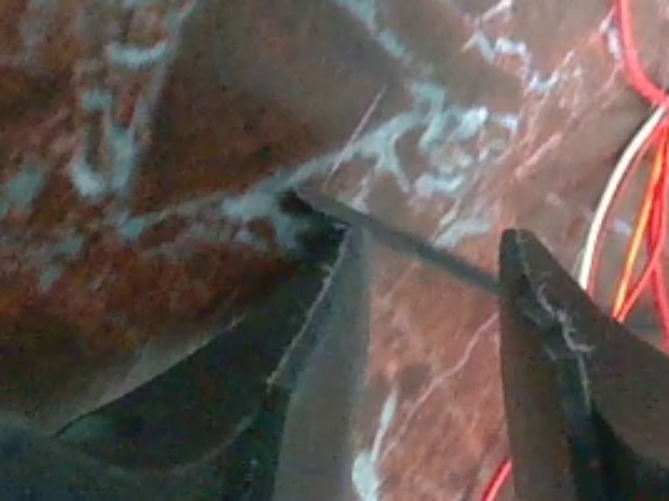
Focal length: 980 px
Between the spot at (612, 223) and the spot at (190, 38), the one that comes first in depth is the spot at (190, 38).
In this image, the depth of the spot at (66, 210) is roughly 0.114m.
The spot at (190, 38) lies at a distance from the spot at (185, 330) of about 0.041m.
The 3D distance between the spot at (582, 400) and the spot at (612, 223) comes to 0.136m.
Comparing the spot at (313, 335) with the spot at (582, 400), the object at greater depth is the spot at (313, 335).
